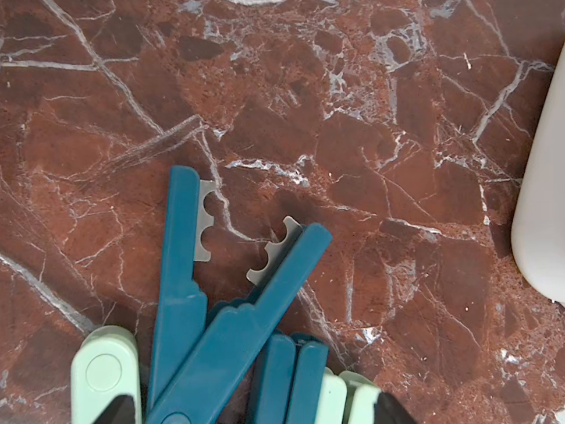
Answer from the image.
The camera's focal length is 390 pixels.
**Question:** Please report the distance between the lens and pixel (x=415, y=327). No need to be exact.
**Answer:** 28 cm.

**Question:** How far is pixel (x=370, y=385) from me, looking through this camera? No need to be exact.
**Answer:** 23 cm.

**Question:** Find the distance between pixel (x=425, y=248) and the camera. No need to be exact.
**Answer:** 28 cm.

**Question:** How distant is pixel (x=425, y=248) from pixel (x=307, y=370)? No need to be exact.
**Answer:** 12 cm.

